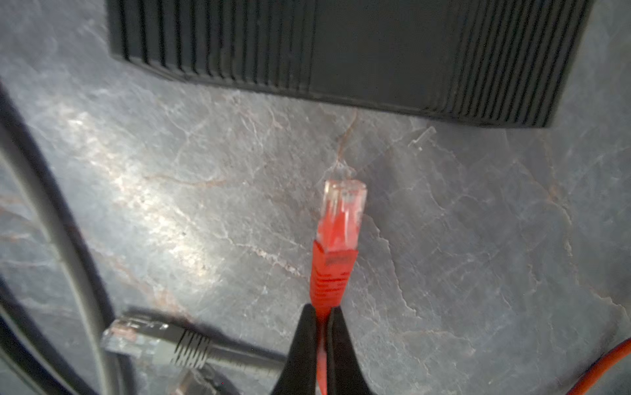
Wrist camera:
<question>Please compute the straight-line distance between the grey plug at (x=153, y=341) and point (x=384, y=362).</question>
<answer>12.6 cm.</answer>
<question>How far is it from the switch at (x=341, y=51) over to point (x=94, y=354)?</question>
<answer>15.4 cm.</answer>
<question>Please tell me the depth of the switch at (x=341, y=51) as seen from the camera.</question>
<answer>6.4 cm.</answer>
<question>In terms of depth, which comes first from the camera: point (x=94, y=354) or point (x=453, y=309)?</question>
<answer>Point (x=94, y=354).</answer>
